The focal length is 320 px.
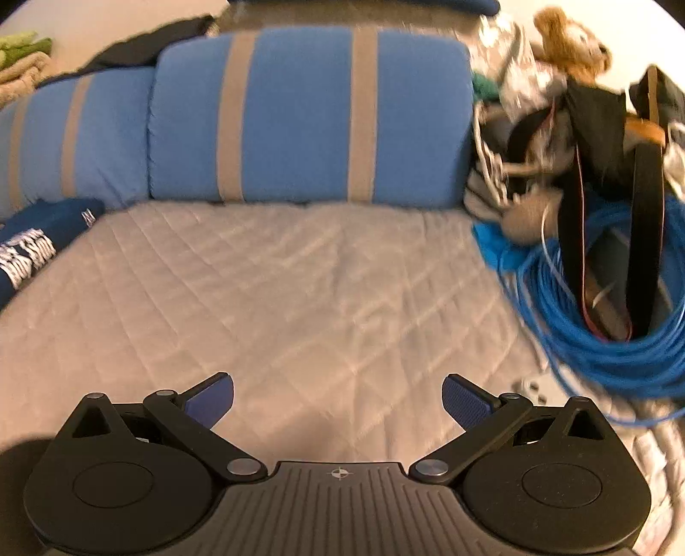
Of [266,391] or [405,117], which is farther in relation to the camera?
[405,117]

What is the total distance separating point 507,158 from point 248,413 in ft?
1.653

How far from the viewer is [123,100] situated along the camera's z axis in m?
0.434

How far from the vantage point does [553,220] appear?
1.159ft

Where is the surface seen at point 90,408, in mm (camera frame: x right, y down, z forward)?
(-70, 31, 67)

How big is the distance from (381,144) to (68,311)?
0.505 metres

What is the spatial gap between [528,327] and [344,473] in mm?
331

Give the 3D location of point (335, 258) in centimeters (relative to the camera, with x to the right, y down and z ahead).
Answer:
(-0.5, -4.9, 38.6)

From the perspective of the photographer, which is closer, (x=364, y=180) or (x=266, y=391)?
(x=266, y=391)

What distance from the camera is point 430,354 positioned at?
0.278 metres

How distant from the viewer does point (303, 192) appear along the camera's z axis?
1.648 feet

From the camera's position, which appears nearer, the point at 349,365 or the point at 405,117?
the point at 349,365

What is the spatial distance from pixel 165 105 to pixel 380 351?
0.549 m

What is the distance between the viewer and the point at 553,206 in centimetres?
35.6

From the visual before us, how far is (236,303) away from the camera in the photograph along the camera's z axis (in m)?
0.331

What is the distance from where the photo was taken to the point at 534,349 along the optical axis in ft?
0.945

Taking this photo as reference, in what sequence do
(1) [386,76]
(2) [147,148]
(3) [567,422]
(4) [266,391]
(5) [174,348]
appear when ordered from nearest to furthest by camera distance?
(3) [567,422]
(4) [266,391]
(5) [174,348]
(1) [386,76]
(2) [147,148]

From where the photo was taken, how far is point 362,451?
205 millimetres

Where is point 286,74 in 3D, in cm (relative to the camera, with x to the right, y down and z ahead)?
(-8.7, -36.1, 42.0)

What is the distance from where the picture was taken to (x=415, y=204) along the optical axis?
0.511 m

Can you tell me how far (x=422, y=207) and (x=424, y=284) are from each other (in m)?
0.211

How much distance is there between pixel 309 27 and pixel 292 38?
0.049 m

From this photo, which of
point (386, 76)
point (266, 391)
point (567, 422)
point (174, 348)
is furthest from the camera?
point (386, 76)
